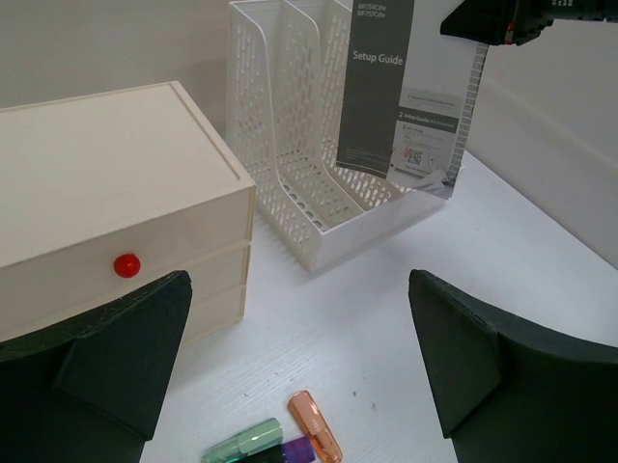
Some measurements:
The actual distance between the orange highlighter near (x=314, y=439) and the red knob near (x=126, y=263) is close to 0.278 m.
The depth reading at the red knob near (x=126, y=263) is 0.286 m.
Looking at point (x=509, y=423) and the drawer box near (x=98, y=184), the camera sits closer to point (x=509, y=423).
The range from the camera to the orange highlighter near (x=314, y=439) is 0.412 m.
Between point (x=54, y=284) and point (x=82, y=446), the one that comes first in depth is point (x=82, y=446).
